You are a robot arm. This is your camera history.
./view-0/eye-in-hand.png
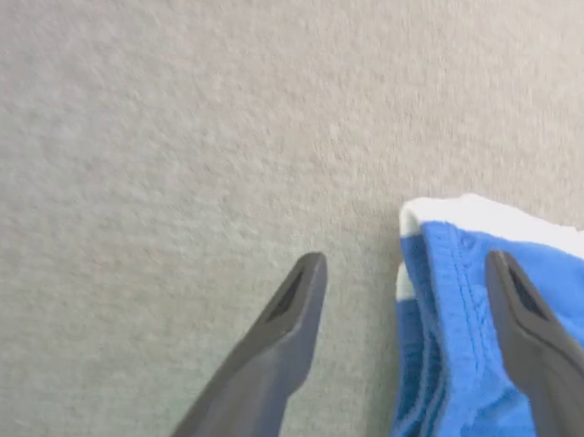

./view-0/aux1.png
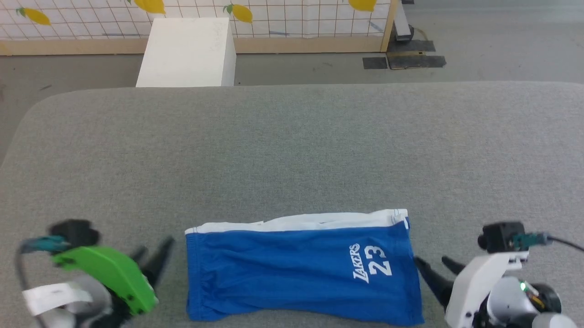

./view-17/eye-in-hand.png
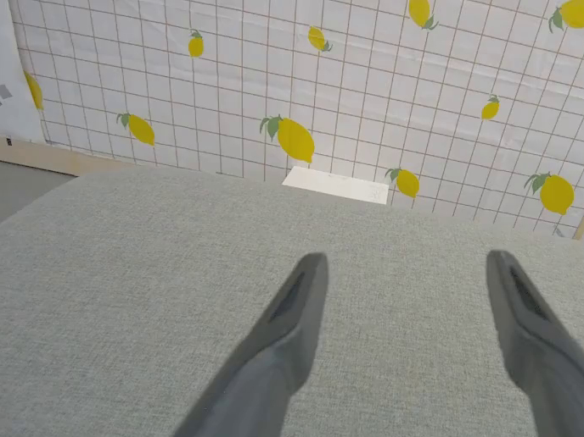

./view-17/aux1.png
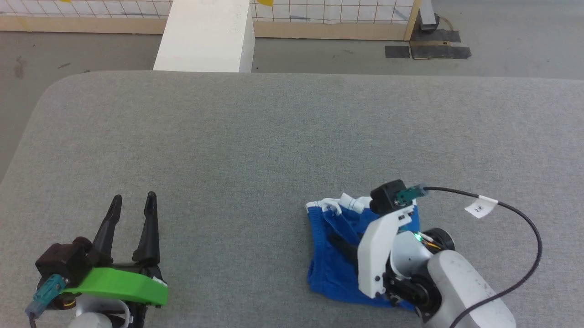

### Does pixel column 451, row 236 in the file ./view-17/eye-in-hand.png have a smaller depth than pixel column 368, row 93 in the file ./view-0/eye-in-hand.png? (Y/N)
N

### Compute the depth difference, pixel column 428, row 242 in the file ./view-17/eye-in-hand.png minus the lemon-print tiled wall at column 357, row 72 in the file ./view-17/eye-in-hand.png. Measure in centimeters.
-46.4 cm

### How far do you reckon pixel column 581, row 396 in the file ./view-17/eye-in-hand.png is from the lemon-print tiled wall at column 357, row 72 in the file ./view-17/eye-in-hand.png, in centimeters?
82.8 cm

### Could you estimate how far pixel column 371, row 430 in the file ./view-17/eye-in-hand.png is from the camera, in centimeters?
19.9 cm

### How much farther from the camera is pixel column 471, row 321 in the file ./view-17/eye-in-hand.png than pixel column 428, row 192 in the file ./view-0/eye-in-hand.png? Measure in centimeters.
7.3 cm

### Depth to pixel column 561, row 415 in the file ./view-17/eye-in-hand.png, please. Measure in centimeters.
5.5 cm

